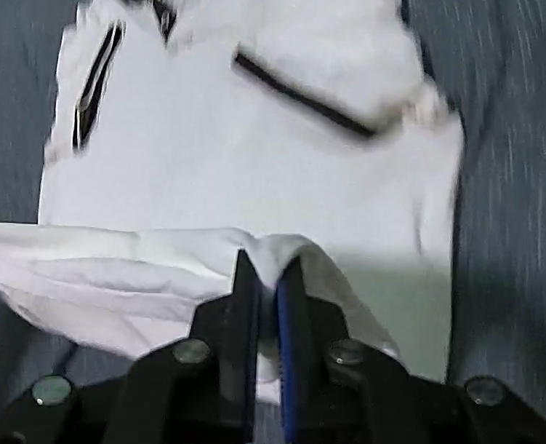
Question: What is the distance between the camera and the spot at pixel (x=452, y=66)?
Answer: The spot at pixel (x=452, y=66) sits 0.264 m from the camera.

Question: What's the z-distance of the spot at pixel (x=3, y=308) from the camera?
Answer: In camera coordinates, the spot at pixel (x=3, y=308) has a depth of 0.494 m.

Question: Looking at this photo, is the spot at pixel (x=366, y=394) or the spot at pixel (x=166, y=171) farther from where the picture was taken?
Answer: Given the spot at pixel (x=366, y=394) and the spot at pixel (x=166, y=171), the farther one from the lens is the spot at pixel (x=166, y=171).

